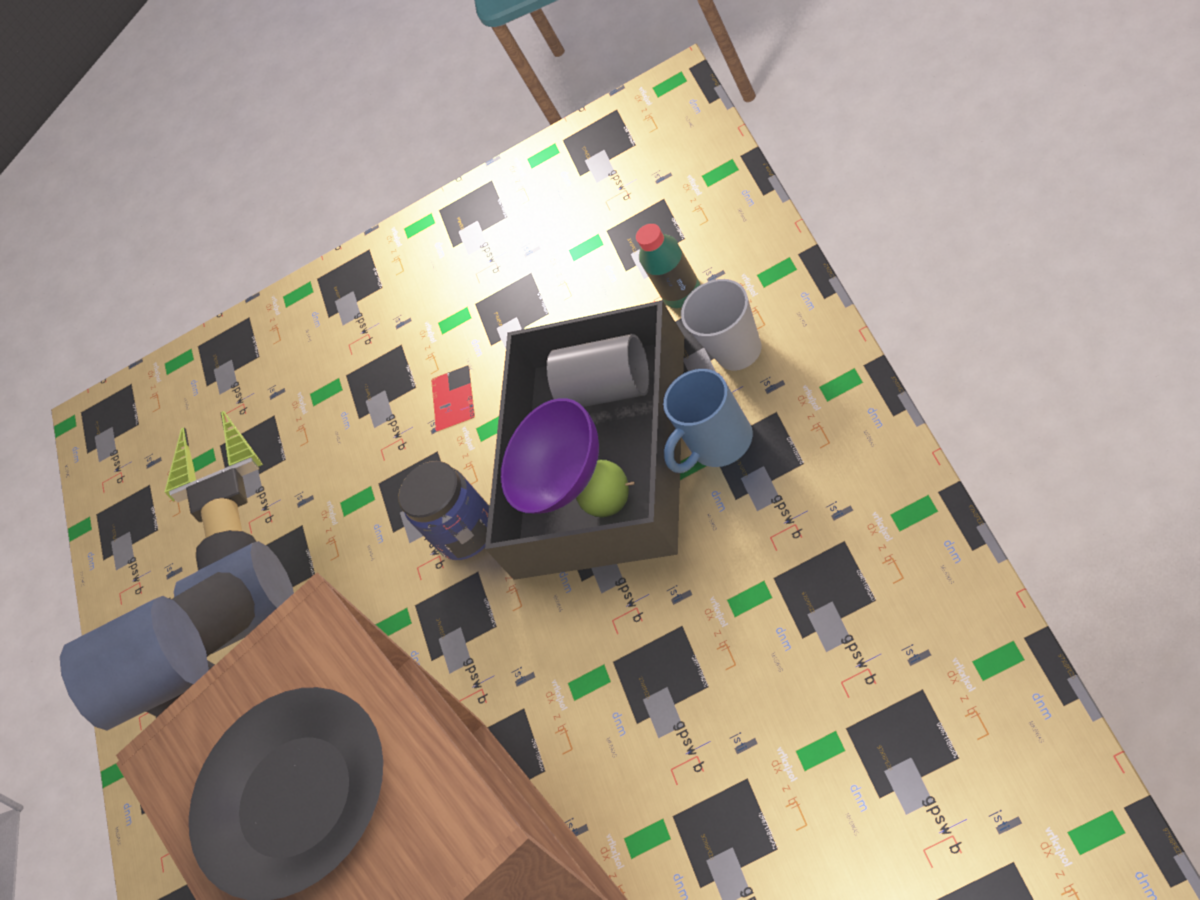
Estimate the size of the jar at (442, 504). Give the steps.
Real size ≈ 12.2 cm
Edges: (411, 471), (483, 548)
Apparent size = sqrt((483 - 411)^2 + (548 - 471)^2) = 105 px
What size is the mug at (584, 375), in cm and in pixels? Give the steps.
Real size ≈ 12.1 cm
Edges: (549, 382), (647, 363)
Apparent size = sqrt((647 - 549)^2 + (382 - 363)^2) = 100 px
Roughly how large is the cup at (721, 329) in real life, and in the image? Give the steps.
Real size ≈ 10.4 cm
Edges: (707, 282), (733, 369)
Apparent size = sqrt((733 - 707)^2 + (369 - 282)^2) = 91 px
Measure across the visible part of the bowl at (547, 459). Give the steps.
Real size ≈ 13.2 cm
Edges: (507, 500), (590, 418)
Apparent size = sqrt((590 - 507)^2 + (500 - 418)^2) = 117 px
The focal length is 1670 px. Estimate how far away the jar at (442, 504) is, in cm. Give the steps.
Distance = focal length * real size / apparent size = 1670 * 12.2 / 105 = 194.0 cm
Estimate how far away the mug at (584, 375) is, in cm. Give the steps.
Distance = focal length * real size / apparent size = 1670 * 12.1 / 100 = 202.1 cm
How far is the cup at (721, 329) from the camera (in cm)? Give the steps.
Distance = focal length * real size / apparent size = 1670 * 10.4 / 91 = 190.9 cm
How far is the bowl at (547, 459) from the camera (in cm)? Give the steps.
Distance = focal length * real size / apparent size = 1670 * 13.2 / 117 = 188.4 cm
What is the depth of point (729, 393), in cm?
182.6
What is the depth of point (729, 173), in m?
2.12
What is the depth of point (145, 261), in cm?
396.6
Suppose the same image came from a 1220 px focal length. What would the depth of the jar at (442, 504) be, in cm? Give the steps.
Distance = focal length * real size / apparent size = 1220 * 12.2 / 105 = 141.8 cm
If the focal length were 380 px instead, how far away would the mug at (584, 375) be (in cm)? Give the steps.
Distance = focal length * real size / apparent size = 380 * 12.1 / 100 = 46.0 cm
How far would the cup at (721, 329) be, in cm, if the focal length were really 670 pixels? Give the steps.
Distance = focal length * real size / apparent size = 670 * 10.4 / 91 = 76.6 cm
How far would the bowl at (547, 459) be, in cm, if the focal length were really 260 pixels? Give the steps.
Distance = focal length * real size / apparent size = 260 * 13.2 / 117 = 29.3 cm
